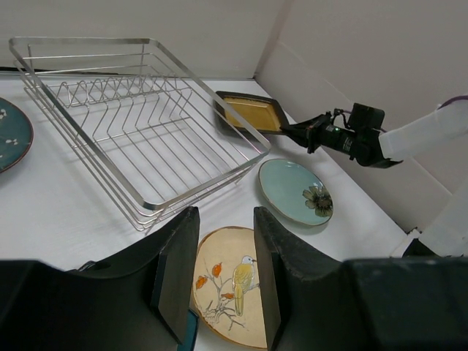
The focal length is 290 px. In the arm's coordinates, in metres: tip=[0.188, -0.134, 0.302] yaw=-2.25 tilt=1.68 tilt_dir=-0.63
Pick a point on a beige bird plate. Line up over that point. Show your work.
Beige bird plate: at (227, 290)
Spot straight below the gripper: below the image
Offset right in the image ~ 0.116 m
Offset up in the image ~ 0.103 m
Image right, in the arm's axes = (cos(yaw), sin(yaw)) = (cos(-2.25), sin(-2.25)) = (-0.628, -0.778)
Image up, in the arm's axes = (-sin(yaw), cos(yaw)) = (0.778, -0.628)
Move = offset right * image right + offset up * image up = 0.116 * (-0.628, -0.778) + 0.103 * (0.778, -0.628) = (0.007, -0.155) m
Goal = tip + move = (0.188, -0.134) + (0.007, -0.155) = (0.195, -0.289) m
Distance to move = sqrt(0.007**2 + (-0.155)**2) = 0.155 m
Lined up before moving (within 0.02 m)? 0.155 >= 0.02, so no
